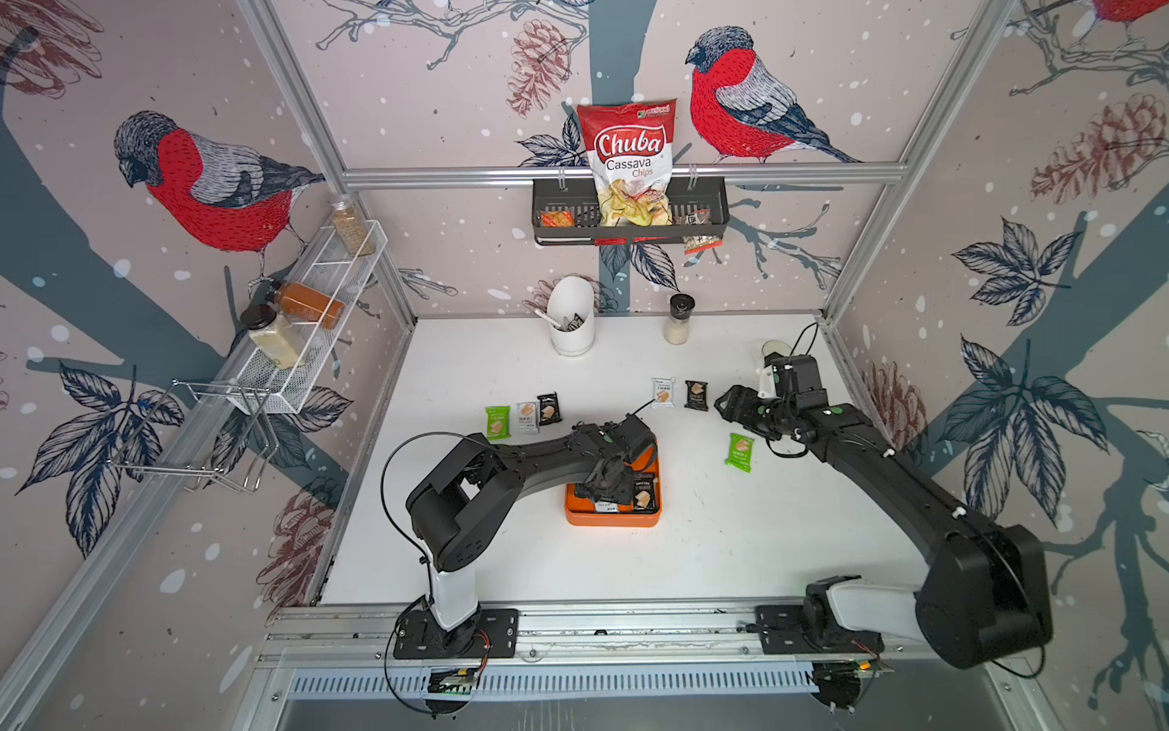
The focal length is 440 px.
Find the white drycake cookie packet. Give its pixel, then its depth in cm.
(664, 387), 106.1 cm
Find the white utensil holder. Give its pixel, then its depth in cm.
(571, 300), 109.2 cm
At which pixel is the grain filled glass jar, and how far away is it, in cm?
(358, 242), 86.4 cm
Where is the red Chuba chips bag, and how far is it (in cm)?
(630, 144), 82.0 cm
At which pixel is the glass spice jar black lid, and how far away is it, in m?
(677, 329), 1.135 m
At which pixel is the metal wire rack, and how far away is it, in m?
(205, 432), 0.594 m
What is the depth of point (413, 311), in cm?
124.8
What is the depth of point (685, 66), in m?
0.823
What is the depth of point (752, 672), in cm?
71.5
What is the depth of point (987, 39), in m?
0.748
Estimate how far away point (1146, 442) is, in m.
0.556
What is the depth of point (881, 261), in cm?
106.6
